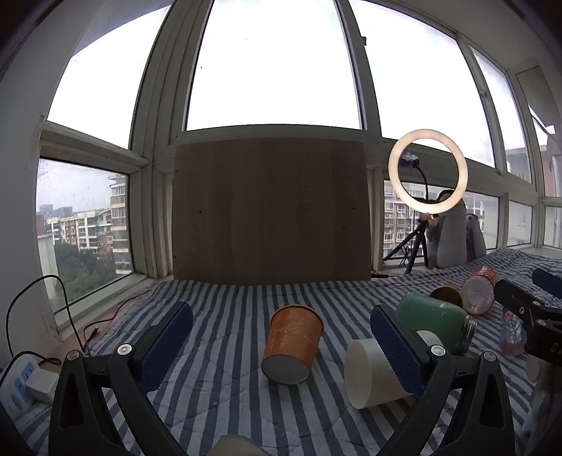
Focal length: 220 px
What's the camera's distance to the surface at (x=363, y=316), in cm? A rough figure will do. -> ~36 centimetres
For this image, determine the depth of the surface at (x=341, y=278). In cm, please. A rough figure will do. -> ~57 centimetres
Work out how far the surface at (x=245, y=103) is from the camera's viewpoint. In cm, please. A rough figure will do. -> ~60 centimetres
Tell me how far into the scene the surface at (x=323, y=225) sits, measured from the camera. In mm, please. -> ~565 millimetres
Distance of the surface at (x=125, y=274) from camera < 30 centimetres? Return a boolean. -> false
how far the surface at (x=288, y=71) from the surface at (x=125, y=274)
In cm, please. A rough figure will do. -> ~85 centimetres
